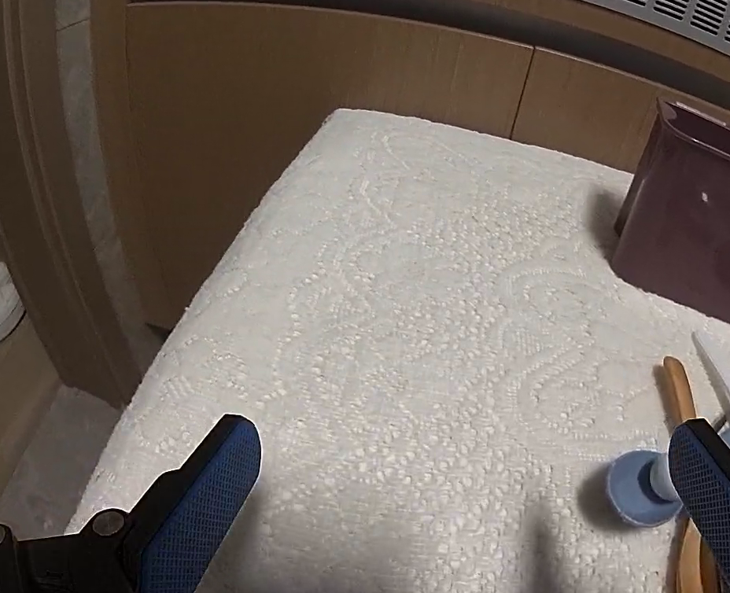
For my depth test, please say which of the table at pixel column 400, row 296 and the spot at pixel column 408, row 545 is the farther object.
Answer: the table at pixel column 400, row 296
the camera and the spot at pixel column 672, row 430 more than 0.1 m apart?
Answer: yes
